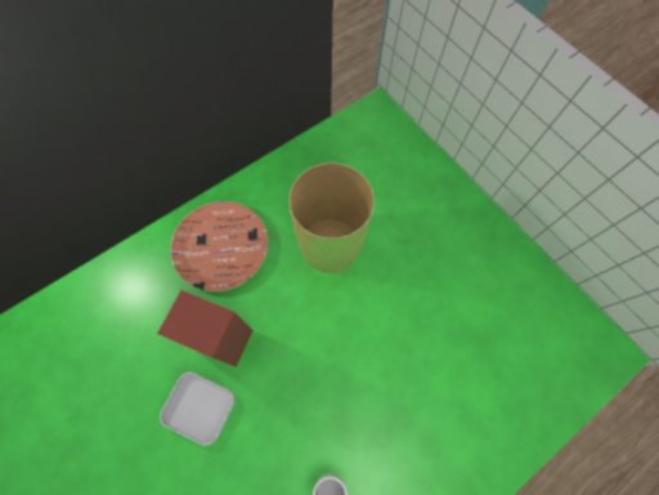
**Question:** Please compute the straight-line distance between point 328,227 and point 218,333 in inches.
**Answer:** 13

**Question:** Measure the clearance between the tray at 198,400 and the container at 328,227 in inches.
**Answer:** 11

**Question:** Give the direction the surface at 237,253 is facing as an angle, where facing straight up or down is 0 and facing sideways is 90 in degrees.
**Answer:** 0

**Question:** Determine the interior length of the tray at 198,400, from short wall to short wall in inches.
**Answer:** 4

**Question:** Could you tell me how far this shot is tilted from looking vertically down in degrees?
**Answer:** 21

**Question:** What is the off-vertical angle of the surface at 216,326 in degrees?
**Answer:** 89

